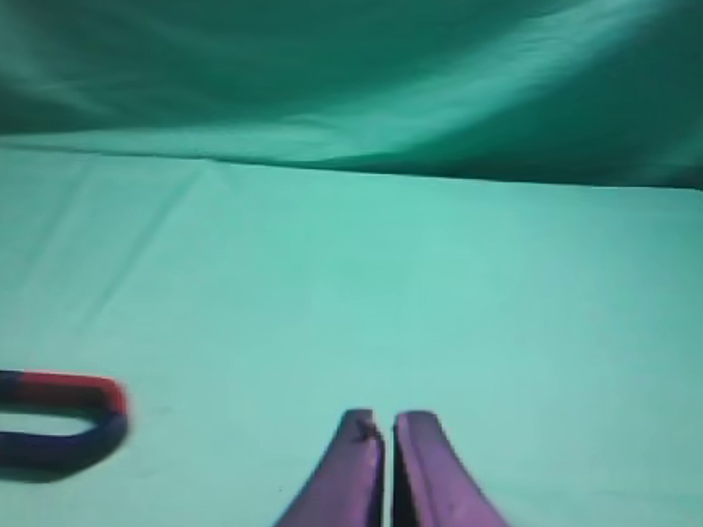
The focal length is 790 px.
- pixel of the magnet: x=2, y=419
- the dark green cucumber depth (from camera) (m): dark green cucumber not found
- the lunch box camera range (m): not in this picture
